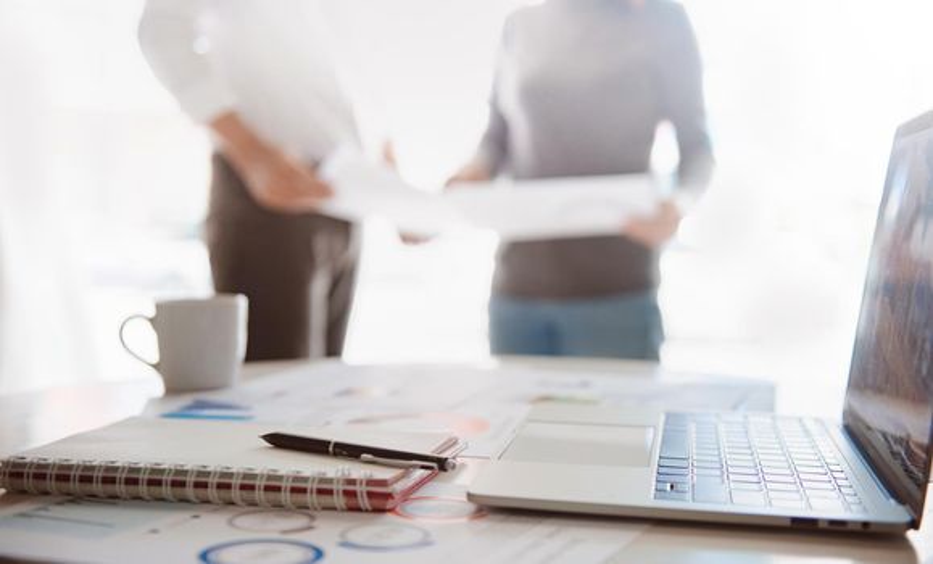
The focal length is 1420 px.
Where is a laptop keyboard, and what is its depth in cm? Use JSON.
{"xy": [751, 463], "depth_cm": 87.3}
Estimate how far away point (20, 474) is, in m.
0.846
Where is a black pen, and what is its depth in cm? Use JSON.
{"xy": [361, 452], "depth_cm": 86.0}
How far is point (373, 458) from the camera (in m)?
0.859
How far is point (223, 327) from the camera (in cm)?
110.8
